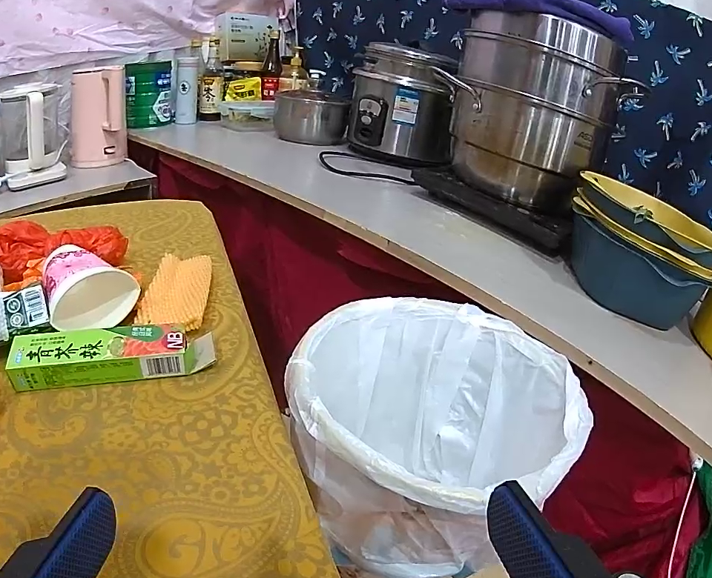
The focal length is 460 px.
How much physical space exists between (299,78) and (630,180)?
0.92 m

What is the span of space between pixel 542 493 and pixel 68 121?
117.4 centimetres

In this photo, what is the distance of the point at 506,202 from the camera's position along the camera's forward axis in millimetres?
695

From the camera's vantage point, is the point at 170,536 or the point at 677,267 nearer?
the point at 170,536

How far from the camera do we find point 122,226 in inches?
22.67

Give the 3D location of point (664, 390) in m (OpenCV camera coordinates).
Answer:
(0.329, 0.090, 0.398)

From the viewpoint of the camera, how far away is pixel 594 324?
1.605 ft

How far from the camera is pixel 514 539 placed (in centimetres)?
8.7

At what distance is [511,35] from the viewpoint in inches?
22.48

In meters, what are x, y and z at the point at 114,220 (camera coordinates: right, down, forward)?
(-0.340, -0.109, 0.592)

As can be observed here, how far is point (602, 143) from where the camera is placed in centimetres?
64.0

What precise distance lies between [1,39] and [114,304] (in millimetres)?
968

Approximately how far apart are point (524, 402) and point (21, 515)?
43.7cm

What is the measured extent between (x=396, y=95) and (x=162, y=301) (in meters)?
0.68

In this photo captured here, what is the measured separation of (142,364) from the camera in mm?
312

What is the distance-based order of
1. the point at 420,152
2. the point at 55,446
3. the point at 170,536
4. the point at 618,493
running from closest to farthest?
the point at 170,536 < the point at 55,446 < the point at 618,493 < the point at 420,152

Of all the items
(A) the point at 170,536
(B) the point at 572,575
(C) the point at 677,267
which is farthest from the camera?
(C) the point at 677,267

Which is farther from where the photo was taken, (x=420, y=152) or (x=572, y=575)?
(x=420, y=152)

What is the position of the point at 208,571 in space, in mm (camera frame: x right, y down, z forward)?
(-78, 150, 204)

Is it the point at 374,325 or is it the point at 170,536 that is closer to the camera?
the point at 170,536

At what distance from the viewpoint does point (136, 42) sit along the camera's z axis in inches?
40.97

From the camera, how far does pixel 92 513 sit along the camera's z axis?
0.269 ft

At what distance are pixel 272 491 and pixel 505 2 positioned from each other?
0.67 meters
